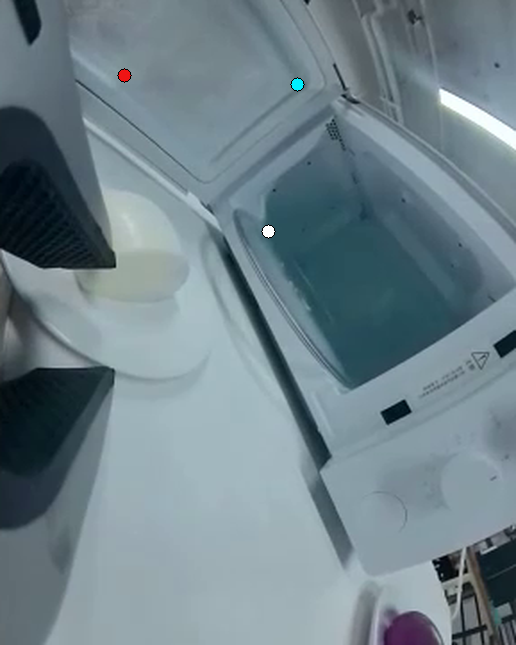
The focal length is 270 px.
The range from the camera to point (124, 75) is 18.2 cm.
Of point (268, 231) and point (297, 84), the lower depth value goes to point (297, 84).
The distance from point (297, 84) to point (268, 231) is 21.9 cm.
